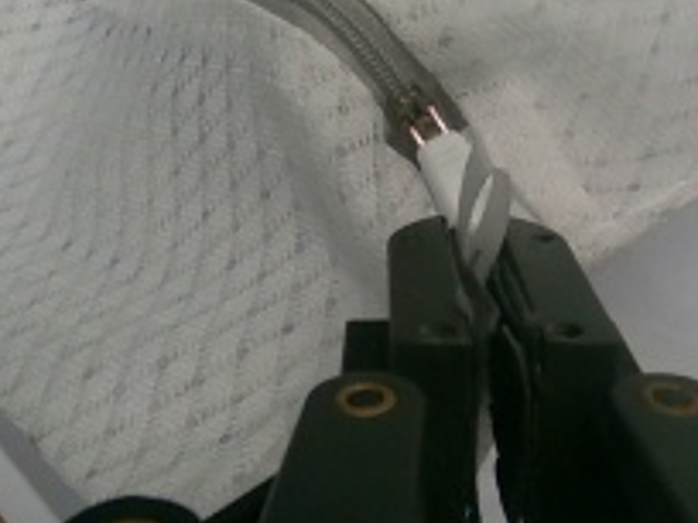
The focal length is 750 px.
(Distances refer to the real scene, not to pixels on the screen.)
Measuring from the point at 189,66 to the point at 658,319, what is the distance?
0.123 metres

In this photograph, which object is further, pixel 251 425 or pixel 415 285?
pixel 251 425

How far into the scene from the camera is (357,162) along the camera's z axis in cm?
13.5

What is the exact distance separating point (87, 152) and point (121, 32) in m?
0.035

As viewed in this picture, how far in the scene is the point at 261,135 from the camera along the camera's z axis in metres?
0.163

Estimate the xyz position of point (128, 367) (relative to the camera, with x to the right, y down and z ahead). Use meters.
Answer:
(-0.042, 0.021, 0.149)

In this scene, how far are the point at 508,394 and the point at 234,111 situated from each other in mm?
108

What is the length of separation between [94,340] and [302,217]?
0.049 m

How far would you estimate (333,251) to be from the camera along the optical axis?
0.478 ft

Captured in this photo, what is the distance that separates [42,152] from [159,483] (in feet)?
0.310

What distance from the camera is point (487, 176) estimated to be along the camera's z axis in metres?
0.106

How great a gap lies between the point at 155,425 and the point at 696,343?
0.374ft

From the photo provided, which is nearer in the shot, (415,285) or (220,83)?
(415,285)

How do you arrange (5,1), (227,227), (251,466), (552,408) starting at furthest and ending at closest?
(5,1) → (227,227) → (251,466) → (552,408)

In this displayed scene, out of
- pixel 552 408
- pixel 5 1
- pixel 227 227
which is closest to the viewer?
pixel 552 408

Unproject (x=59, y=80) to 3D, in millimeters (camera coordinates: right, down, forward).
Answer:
(-73, -46, 194)

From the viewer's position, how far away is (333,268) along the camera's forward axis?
14.6cm

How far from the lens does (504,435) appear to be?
0.083 metres

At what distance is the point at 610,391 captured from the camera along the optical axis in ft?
0.231

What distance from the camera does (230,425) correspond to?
135mm

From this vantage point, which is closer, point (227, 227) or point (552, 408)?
point (552, 408)

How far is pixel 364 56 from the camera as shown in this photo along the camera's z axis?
142 millimetres

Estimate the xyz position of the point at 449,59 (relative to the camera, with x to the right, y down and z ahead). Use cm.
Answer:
(2.1, -4.2, 15.4)
